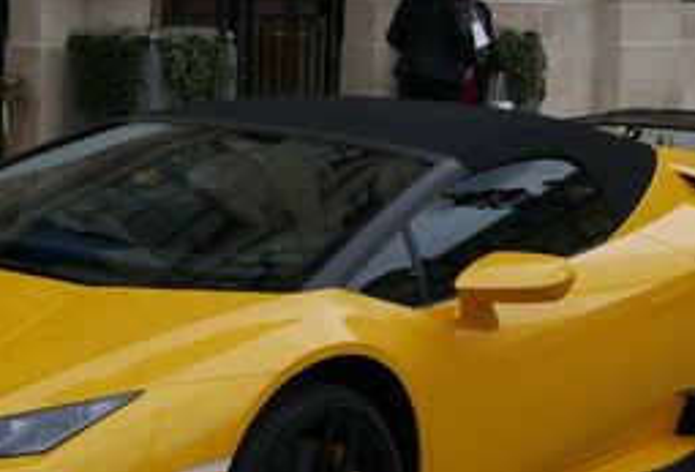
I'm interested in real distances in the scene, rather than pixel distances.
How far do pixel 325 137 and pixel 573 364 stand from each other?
3.00ft

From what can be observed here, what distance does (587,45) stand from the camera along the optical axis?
2179 cm

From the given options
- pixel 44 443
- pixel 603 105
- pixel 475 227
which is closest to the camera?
pixel 44 443

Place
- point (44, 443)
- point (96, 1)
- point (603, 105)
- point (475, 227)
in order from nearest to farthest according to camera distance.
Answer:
point (44, 443) < point (475, 227) < point (96, 1) < point (603, 105)

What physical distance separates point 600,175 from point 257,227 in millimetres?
1279

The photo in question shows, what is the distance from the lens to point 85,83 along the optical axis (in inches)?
598

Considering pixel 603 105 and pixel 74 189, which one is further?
pixel 603 105

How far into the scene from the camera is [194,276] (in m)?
5.02

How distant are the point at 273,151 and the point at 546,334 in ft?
2.93

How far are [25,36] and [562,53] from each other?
298 inches

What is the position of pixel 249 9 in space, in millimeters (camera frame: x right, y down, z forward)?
(-836, -1925, 17520)

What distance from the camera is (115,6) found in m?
15.9

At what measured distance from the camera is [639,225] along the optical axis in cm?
601

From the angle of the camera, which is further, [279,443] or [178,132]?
[178,132]

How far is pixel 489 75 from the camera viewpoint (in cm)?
1325

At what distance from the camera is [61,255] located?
5.25 metres

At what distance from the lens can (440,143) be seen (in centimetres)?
562

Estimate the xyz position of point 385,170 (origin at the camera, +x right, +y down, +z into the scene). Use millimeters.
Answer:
(100, -173, 5452)

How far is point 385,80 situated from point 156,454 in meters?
14.7

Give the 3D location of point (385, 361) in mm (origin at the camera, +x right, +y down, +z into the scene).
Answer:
(91, 300, 4926)

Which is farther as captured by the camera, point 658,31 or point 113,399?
point 658,31

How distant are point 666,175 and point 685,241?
1.07 feet

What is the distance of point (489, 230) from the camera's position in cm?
549
